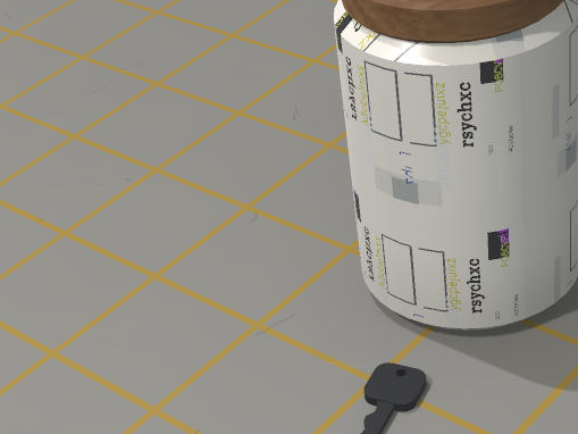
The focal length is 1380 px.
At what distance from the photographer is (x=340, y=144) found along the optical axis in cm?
62.9

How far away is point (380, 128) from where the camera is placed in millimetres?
471

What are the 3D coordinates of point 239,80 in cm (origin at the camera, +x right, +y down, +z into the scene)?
(-2.5, -6.8, 68.9)

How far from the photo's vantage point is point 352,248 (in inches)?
22.22

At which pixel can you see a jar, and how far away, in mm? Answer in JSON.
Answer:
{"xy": [463, 127], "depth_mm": 456}

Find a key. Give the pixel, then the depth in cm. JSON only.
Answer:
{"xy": [387, 398], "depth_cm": 48.5}

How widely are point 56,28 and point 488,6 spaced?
379 mm

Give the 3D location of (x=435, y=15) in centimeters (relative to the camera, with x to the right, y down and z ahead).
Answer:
(4.6, -6.4, 43.7)

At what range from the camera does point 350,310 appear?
0.532 meters

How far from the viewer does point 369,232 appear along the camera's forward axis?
1.670 feet

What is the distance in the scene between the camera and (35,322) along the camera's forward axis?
54.9 cm

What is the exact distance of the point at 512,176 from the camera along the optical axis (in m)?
0.470

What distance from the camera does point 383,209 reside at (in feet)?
1.616

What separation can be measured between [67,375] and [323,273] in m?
0.110
